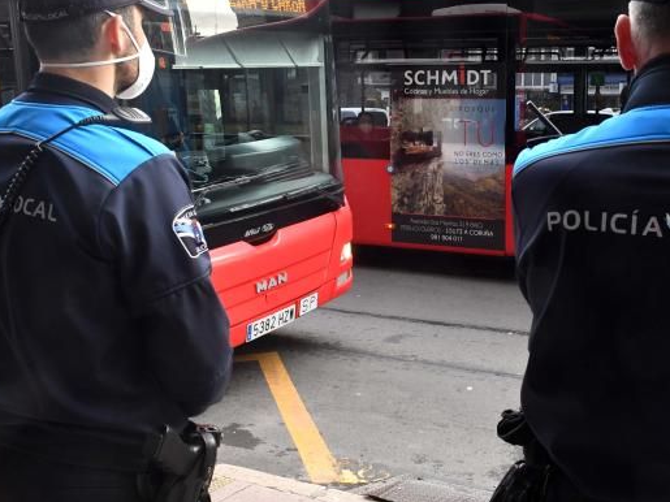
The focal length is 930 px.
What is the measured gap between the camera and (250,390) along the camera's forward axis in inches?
259

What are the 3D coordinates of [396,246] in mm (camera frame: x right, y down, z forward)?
(706, -52, 10628)

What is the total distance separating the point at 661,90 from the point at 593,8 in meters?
7.78

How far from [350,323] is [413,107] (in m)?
2.93

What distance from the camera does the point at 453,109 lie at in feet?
32.6

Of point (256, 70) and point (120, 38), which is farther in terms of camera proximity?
point (256, 70)

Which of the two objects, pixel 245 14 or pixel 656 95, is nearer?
pixel 656 95

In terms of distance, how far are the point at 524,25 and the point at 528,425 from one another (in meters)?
8.08

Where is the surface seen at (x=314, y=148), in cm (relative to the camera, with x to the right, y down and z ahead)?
(-15, -76, 697)

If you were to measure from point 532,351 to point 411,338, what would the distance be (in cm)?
595

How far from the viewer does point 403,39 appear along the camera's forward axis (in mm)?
10110

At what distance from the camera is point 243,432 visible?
5806mm

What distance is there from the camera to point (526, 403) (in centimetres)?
190

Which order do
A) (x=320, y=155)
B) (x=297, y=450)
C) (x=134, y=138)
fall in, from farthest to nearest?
(x=320, y=155), (x=297, y=450), (x=134, y=138)

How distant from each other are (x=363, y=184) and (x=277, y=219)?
4.41 m

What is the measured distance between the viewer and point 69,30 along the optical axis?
2204mm

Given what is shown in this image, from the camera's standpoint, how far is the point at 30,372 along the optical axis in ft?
6.91

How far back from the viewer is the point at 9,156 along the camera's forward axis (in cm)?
219

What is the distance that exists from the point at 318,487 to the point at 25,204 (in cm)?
290

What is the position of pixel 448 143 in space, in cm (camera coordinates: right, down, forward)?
(123, -117, 1003)

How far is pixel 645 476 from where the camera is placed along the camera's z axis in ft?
5.38

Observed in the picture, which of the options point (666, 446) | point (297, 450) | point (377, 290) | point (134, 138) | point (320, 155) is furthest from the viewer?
point (377, 290)

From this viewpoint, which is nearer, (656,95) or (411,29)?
(656,95)
